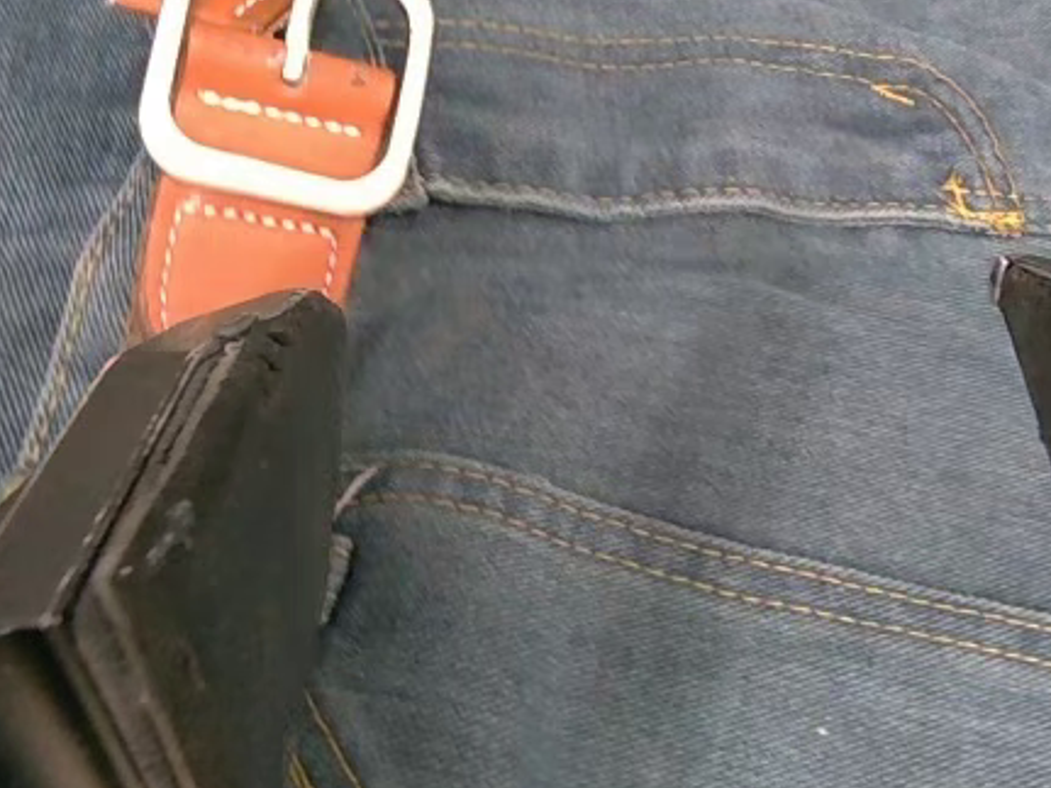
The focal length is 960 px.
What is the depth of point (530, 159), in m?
0.182
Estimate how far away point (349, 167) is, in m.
0.137
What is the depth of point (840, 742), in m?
0.150
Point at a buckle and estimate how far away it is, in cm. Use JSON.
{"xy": [181, 157], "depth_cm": 12.5}
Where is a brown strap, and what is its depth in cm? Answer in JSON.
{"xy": [230, 113], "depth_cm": 12.9}
